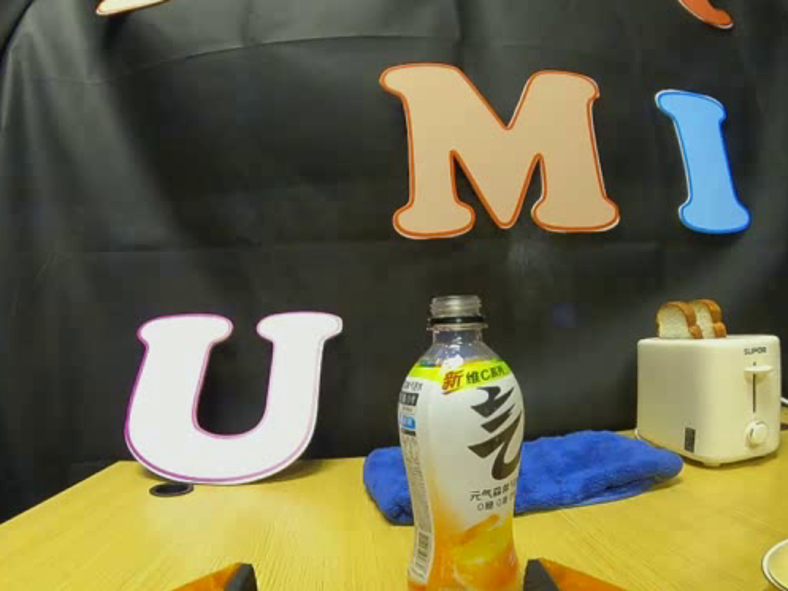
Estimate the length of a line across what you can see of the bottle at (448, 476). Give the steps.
Actual span ≈ 5.4 cm
Opposite edges: (406, 476), (517, 477)
Apparent span = √((517 - 406)² + (477 - 476)²) = 111 px
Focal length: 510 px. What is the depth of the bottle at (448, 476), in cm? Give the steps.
Depth = focal length · actual span / apparent span = 510 · 5.4 / 111 = 24.8 cm
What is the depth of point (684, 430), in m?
0.528
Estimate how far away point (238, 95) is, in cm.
70.7
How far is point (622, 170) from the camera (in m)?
0.752
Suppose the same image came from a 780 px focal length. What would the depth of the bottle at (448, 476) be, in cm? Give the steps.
Depth = focal length · actual span / apparent span = 780 · 5.4 / 111 = 37.9 cm
